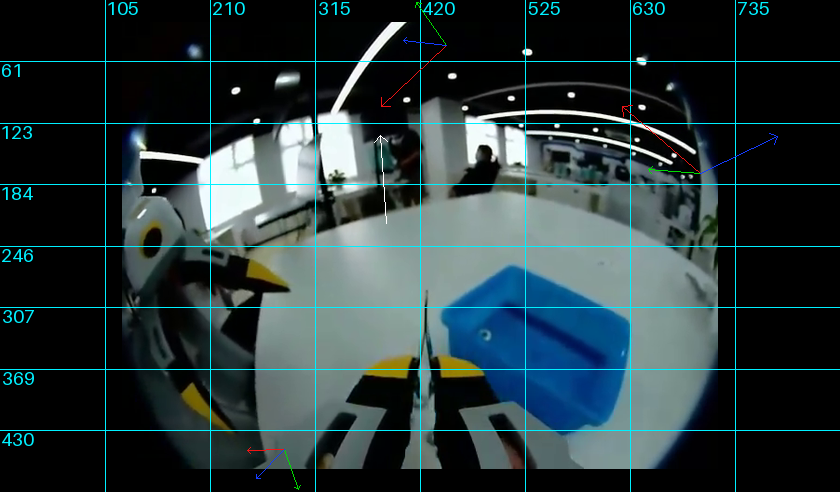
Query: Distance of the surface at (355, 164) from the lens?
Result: Approximately 383.0 cm
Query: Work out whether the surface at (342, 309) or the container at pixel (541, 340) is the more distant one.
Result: The surface at (342, 309)
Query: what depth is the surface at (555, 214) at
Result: Approximately 61.3 cm
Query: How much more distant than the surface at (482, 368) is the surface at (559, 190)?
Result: Approximately 185.4 cm
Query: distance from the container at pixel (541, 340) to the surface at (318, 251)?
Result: Approximately 50.6 cm
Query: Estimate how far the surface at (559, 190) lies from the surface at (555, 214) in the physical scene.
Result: Approximately 201.3 cm
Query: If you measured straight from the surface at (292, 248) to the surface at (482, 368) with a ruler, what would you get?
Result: Approximately 59.6 cm
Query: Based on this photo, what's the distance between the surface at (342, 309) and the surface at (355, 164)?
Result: Approximately 440.8 cm
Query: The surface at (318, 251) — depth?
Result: Approximately 46.4 cm
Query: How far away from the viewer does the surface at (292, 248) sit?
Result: Approximately 51.3 cm
